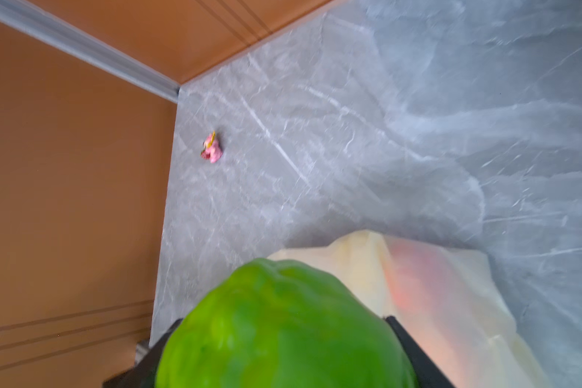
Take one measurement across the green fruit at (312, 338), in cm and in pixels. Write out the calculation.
Actual size ≈ 6.6 cm
Endpoints: (170, 338), (396, 338)
Size in pixels = 396 - 170 = 226 px
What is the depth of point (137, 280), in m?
0.719
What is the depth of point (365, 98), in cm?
40.5
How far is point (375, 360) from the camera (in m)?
0.064
